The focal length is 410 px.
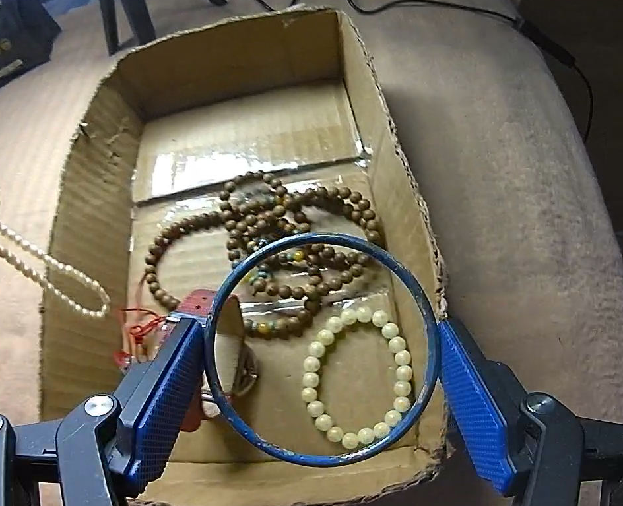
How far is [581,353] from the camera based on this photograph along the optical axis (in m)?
0.175

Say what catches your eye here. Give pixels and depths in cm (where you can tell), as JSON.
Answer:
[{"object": "box", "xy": [89, 202], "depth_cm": 20.8}, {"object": "necklace", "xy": [51, 270]}, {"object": "cream bead bracelet", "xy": [404, 358]}, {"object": "thin blue bangle", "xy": [424, 306]}]

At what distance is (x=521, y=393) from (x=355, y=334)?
11.6 cm

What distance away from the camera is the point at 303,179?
0.761ft

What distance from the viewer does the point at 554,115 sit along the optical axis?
0.784 feet

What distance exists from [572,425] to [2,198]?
0.402 m

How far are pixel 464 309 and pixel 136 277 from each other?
18.3 cm

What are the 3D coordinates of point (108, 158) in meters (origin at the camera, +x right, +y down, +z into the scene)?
(-0.129, -0.057, 0.230)

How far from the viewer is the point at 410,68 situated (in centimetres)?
26.6

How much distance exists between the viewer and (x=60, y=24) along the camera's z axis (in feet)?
1.312

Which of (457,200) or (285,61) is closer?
(457,200)

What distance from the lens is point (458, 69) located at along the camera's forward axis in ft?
0.857

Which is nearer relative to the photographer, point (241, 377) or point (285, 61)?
point (241, 377)

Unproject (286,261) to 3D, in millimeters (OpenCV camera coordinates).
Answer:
(-13, 5, 212)

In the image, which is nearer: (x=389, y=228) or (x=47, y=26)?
(x=389, y=228)

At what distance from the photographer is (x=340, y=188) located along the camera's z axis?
0.722 ft

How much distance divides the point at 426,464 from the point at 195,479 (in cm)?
11.0

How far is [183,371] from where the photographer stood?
97mm
